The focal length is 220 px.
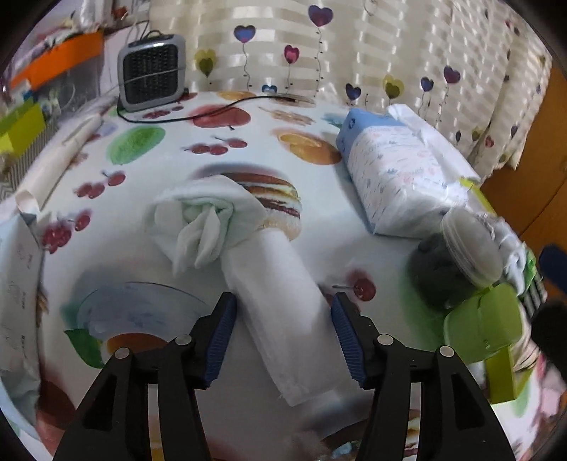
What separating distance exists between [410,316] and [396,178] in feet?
0.34

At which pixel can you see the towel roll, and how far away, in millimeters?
[280,312], 105 millimeters

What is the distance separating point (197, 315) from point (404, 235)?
0.576ft

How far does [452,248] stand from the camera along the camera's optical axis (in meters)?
0.11

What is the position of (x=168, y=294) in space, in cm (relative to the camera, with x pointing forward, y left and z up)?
(12.0, 7.2, -3.3)

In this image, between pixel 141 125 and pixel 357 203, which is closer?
pixel 357 203

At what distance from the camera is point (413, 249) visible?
0.18m

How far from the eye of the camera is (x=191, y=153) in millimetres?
205

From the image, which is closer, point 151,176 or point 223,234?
point 223,234

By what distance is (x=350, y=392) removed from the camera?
10.4 cm

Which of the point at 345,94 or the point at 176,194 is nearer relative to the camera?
the point at 176,194

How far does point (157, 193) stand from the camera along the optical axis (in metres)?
0.17

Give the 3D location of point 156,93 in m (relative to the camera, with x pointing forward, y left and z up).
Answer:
(0.254, 0.210, 0.244)

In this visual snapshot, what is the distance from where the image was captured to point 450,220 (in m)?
0.12

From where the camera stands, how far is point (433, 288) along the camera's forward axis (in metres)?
0.14

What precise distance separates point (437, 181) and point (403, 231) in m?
0.06

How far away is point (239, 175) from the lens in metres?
0.19

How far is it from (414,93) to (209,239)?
0.68m
